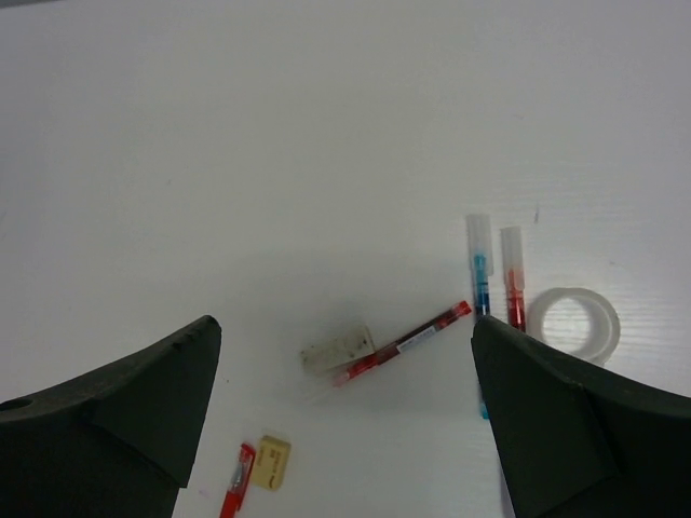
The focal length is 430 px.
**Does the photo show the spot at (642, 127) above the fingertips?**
Yes.

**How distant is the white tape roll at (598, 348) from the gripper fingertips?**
Around 20.2 cm to the white tape roll at (598, 348).

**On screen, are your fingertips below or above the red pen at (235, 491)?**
The fingertips appear above the red pen at (235, 491) in the frame.

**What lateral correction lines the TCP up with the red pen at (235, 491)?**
Should be 8.4 cm to the left.

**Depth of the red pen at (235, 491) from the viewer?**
I'd estimate 31.6 cm.

